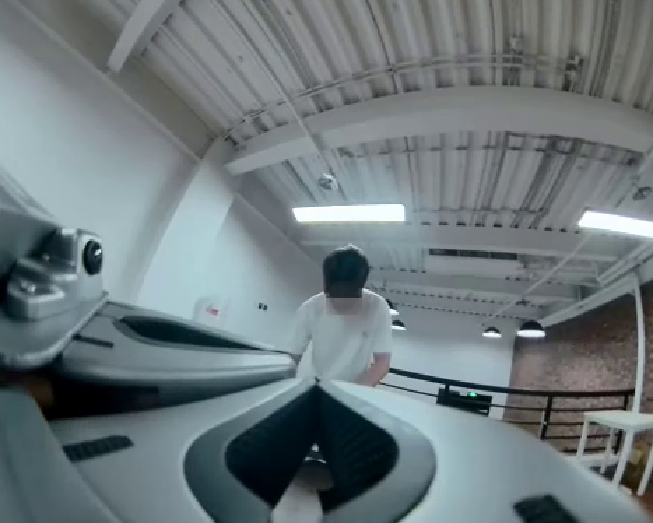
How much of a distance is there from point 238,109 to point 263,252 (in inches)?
79.46

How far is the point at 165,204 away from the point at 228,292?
1.390 metres

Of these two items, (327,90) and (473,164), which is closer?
(327,90)

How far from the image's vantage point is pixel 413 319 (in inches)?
219.66

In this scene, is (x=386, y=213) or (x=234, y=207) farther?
(x=234, y=207)

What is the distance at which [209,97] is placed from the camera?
1.672 meters

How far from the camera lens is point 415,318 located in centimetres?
555.5

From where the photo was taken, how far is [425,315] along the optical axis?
544.5 cm

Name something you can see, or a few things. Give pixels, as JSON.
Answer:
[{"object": "white T-shirt", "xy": [344, 326]}, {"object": "small white side table", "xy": [627, 420]}]

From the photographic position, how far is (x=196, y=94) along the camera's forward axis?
163.7 cm

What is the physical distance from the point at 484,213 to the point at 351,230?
197.8cm

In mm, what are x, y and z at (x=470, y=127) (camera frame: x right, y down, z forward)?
(1007, -933, 1177)

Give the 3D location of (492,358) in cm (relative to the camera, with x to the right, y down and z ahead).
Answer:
(427.3, 242.5, 428.7)

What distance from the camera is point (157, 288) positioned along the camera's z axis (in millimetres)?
1626

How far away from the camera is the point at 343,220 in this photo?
223.7cm

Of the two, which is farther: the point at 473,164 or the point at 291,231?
the point at 291,231

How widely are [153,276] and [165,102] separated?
1.828 metres

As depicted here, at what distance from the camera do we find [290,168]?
2546 mm
